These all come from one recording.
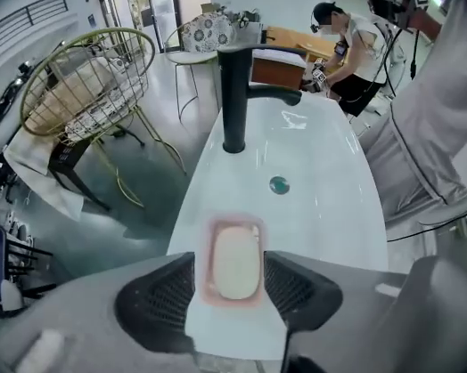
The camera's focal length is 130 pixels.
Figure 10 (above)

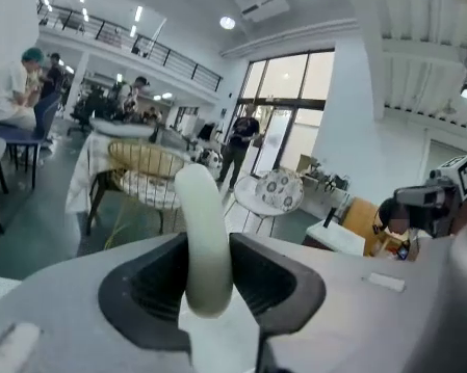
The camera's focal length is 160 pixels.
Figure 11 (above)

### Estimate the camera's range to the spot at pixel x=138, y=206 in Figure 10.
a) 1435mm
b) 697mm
b)

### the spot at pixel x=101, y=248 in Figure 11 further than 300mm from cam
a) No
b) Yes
b)

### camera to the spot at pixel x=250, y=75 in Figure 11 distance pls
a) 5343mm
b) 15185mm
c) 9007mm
a)

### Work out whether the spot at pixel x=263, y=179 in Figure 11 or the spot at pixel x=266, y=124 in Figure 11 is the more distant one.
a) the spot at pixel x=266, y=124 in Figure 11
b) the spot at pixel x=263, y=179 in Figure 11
a)

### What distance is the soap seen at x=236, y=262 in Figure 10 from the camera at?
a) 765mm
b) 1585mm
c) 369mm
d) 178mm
d)

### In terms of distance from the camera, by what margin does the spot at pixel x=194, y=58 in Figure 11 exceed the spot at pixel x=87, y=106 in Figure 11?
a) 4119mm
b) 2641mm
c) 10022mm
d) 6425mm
b)

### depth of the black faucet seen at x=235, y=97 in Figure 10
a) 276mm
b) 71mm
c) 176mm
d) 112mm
c)

